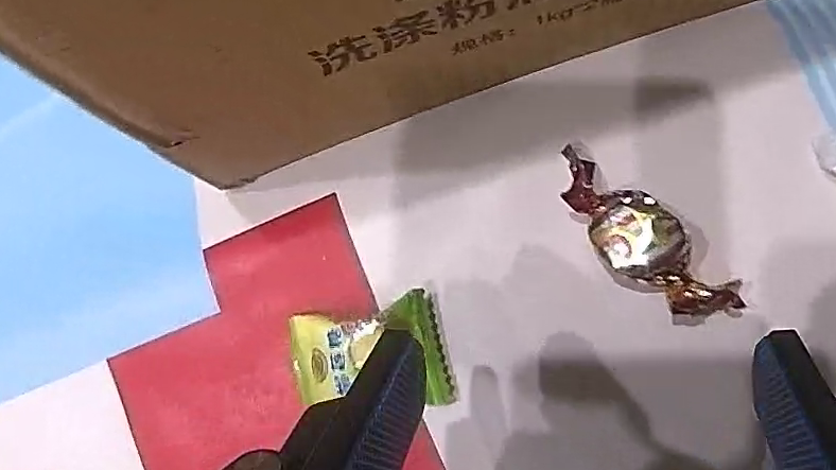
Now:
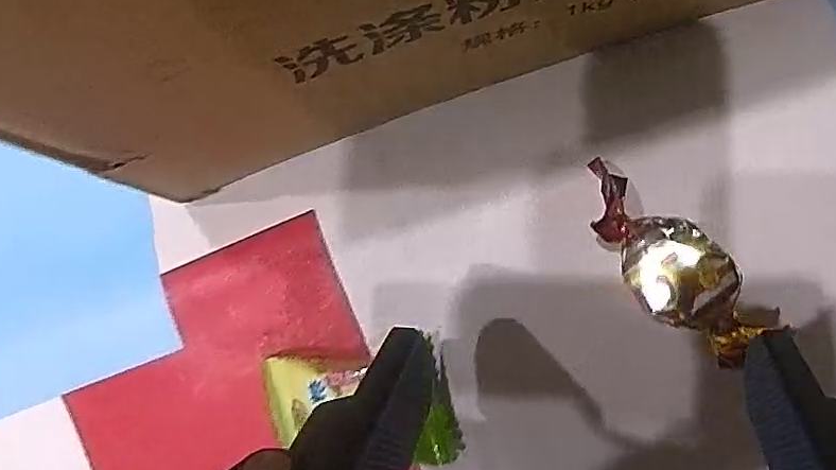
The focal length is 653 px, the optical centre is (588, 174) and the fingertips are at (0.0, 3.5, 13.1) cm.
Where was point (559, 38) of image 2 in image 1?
[534, 46]
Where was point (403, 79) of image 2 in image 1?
[409, 80]
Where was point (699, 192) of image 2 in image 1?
[657, 172]
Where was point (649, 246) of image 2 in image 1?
[609, 211]
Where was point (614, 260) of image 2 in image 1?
[583, 225]
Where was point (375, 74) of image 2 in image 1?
[386, 74]
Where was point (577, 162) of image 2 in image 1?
[553, 149]
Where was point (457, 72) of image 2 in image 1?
[453, 75]
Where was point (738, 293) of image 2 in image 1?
[687, 251]
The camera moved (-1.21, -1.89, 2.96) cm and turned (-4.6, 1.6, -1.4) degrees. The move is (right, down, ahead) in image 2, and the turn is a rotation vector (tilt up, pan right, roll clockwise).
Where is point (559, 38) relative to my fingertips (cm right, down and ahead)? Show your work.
Match in image 1: (534, 46)
Lens distortion: small
With the camera's turn undone = (534, 46) rotated by (4.6, -1.6, 1.4) degrees = (518, -11)
Disparity in y = -11 - 38 = -49 px
Pixels from centre = -11 - 174 = -185 px
Depth = (focal length * move down - pixels from centre * move ahead) / disparity = (653 * (-1.89) - (-185) * 2.96) / (-49) = (-1234.17 - (-547.6)) / (-49) = -686.57 / (-49) = 14.0 cm
Right of the camera = (x - centre x) * depth / focal length = (559 - 588) * 14.0 / 653 = -0.6 cm
Down from the camera = (y - centre y) * depth / focal length = (38 - 174) * 14.0 / 653 = -2.9 cm
Offset = (right, down, depth) - fingertips = (-0.6, -2.9, 14.0) - (0.0, 3.5, 13.1) = (-0.6, -6.4, 0.9) cm
Would closing now pinch that exact spot? no
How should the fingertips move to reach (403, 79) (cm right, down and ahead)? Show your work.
Match in image 1: (409, 80)
Lens distortion: small
With the camera's turn undone = (409, 80) rotated by (4.6, -1.6, 1.4) degrees = (389, 20)
Disparity in y = 20 - 79 = -59 px
Pixels from centre = 20 - 174 = -154 px
Depth = (focal length * move down - pixels from centre * move ahead) / disparity = (653 * (-1.89) - (-154) * 2.96) / (-59) = (-1234.17 - (-455.84)) / (-59) = -778.33 / (-59) = 13.2 cm
Right of the camera = (x - centre x) * depth / focal length = (403 - 588) * 13.2 / 653 = -3.7 cm
Down from the camera = (y - centre y) * depth / focal length = (79 - 174) * 13.2 / 653 = -1.9 cm
Offset = (right, down, depth) - fingertips = (-3.7, -1.9, 13.2) - (0.0, 3.5, 13.1) = (-3.7, -5.4, 0.1) cm
Would closing now pinch that exact spot? no
